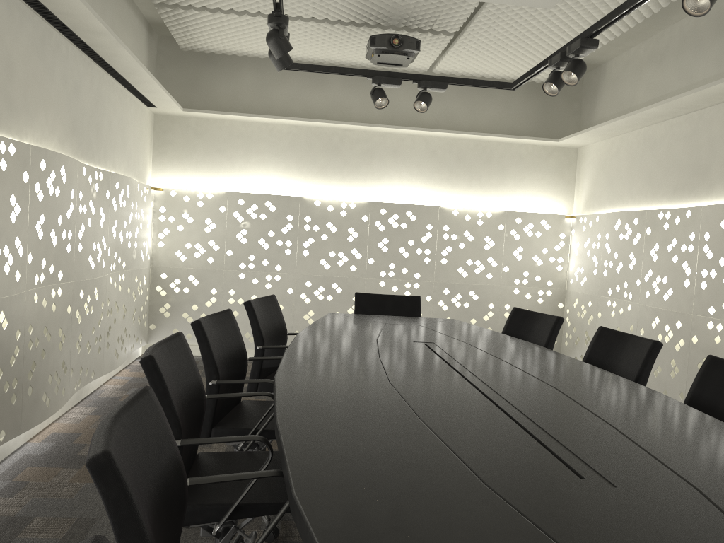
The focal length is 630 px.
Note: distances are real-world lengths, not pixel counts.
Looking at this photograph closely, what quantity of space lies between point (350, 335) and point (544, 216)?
3239mm

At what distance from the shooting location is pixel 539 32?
408 cm

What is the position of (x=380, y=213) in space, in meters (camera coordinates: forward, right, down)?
(5.33, 0.15, -0.50)

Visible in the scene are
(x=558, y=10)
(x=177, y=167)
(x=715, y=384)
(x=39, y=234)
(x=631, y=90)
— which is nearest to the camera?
(x=715, y=384)

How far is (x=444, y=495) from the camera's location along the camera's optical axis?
107cm

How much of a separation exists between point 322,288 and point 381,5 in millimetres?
2481

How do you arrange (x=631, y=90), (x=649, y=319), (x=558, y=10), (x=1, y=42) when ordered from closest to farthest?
(x=1, y=42) < (x=558, y=10) < (x=649, y=319) < (x=631, y=90)

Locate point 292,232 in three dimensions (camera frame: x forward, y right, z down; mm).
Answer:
(5269, -585, -330)

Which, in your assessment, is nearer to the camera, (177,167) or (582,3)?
(582,3)

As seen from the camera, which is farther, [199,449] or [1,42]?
[199,449]

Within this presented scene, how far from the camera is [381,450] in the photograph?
1.27 metres

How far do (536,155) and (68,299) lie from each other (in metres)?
4.02

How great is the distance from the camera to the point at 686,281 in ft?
13.0

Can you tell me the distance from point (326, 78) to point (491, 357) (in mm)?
3630

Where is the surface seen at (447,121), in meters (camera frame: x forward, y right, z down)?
(5.49, 0.75, -1.31)

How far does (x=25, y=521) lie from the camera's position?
224 cm

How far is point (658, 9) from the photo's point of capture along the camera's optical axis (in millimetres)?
3571

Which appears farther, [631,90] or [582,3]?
[631,90]

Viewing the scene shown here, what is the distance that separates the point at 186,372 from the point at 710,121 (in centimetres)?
349

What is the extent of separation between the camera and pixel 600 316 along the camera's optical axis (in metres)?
5.04

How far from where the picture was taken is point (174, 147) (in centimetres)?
527

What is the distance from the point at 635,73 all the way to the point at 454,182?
1.64 m

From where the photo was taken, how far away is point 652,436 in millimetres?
1495
